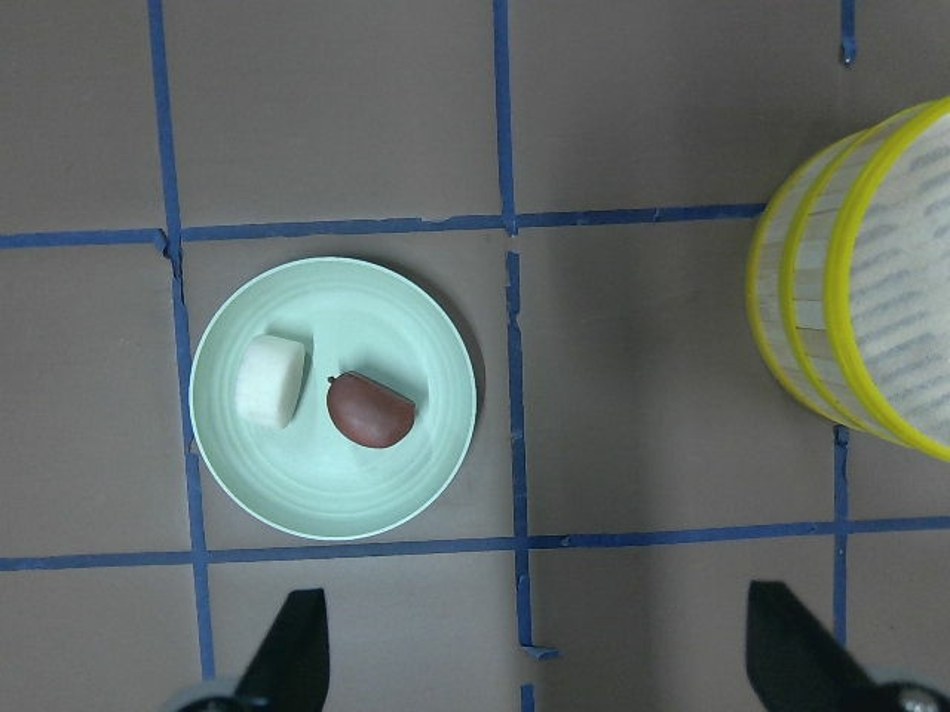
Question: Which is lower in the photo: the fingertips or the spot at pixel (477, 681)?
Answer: In the photo, the spot at pixel (477, 681) appears lower than the fingertips.

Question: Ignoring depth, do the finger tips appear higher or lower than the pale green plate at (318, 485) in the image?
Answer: In the image, the finger tips appear lower than the pale green plate at (318, 485).

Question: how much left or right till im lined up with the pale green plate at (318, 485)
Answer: 13.4 cm to the left or so.

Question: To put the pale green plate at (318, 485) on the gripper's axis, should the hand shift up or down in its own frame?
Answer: It's down.

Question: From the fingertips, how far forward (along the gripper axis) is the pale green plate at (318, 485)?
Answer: That'd be 34.1 cm.

